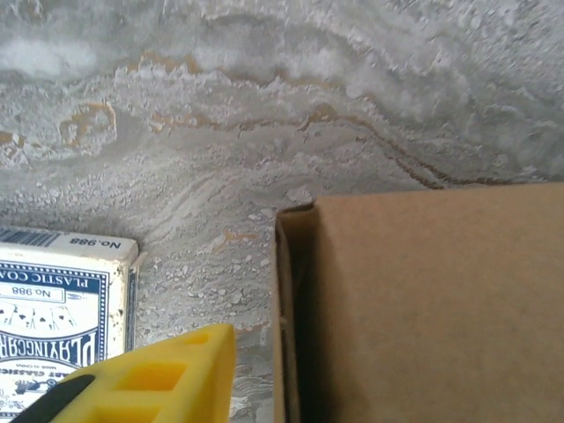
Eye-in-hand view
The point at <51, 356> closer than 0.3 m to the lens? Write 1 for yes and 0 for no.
1
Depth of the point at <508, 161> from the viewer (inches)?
About 5.9 in
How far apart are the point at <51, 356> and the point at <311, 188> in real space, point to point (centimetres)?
About 12.7 cm
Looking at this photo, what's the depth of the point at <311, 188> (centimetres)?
About 14.5 cm
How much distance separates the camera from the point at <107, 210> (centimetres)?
About 13.9 cm
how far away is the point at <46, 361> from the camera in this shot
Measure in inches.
About 5.5 in
